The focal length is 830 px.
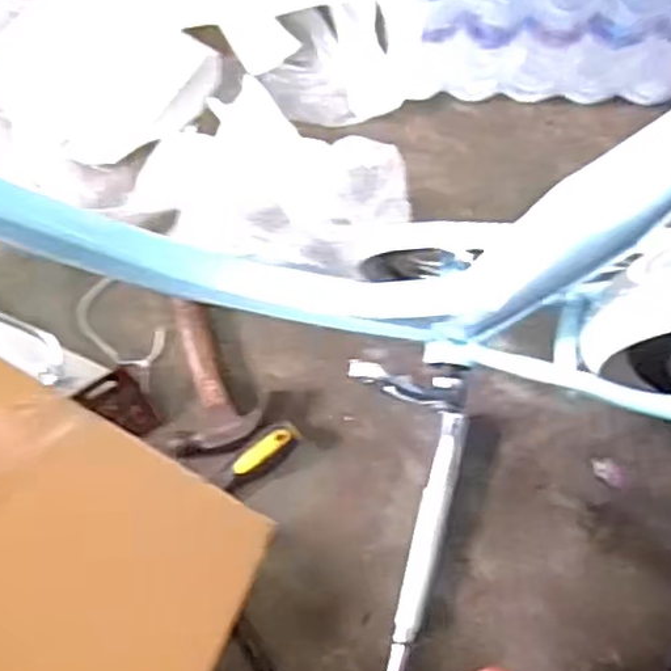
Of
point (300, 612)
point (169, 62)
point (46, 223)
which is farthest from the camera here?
point (169, 62)

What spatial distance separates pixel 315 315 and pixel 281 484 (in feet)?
0.694

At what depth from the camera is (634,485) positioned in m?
0.789

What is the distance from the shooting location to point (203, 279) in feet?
1.962

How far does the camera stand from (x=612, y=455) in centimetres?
80.2

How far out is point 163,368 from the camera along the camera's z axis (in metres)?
0.809

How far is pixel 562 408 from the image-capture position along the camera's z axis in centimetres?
81.7

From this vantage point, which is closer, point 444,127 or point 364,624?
point 364,624

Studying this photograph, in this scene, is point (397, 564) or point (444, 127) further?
point (444, 127)

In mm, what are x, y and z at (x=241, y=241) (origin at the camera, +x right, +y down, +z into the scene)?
(-93, -92, 810)

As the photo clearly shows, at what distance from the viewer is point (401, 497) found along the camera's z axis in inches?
30.72

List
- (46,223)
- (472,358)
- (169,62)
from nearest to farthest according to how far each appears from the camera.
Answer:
(46,223) → (472,358) → (169,62)

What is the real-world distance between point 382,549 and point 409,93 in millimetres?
471

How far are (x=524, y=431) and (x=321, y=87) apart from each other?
0.419 meters

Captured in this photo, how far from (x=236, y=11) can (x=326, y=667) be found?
65.3 cm

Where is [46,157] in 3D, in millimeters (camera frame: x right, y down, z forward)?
(-292, -180, 823)

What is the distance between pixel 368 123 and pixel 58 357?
16.03 inches

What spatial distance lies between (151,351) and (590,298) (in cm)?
42.7

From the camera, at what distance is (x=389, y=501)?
78.0 centimetres

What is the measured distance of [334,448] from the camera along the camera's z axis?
78.4cm

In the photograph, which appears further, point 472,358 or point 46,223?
point 472,358

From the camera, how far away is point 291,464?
0.775 meters

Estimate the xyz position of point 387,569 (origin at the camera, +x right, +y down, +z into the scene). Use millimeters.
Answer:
(46, 212, 757)
